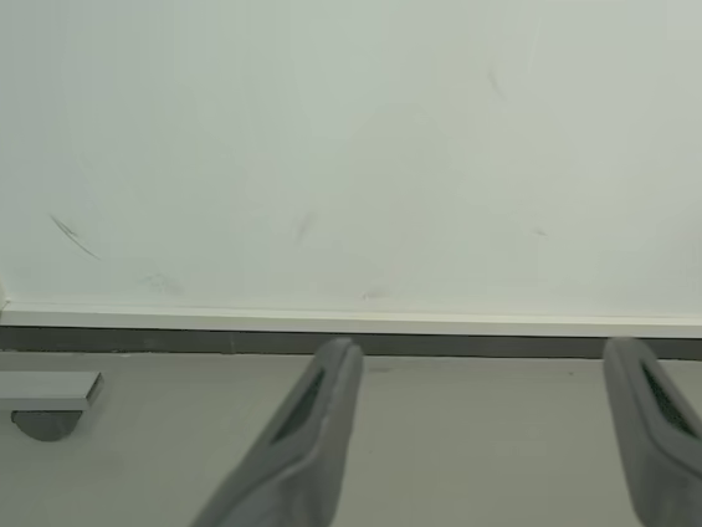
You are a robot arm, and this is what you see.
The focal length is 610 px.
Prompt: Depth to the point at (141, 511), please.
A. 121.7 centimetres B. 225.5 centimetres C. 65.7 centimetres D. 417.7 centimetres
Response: C.

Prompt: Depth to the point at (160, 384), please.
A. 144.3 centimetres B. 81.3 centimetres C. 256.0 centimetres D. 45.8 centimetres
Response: B.

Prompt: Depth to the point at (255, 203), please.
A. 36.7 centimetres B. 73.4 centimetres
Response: B.

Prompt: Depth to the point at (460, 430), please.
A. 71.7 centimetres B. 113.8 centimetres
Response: A.

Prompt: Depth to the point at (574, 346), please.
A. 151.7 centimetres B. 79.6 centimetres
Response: B.

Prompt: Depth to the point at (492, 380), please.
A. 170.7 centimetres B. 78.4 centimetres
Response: B.

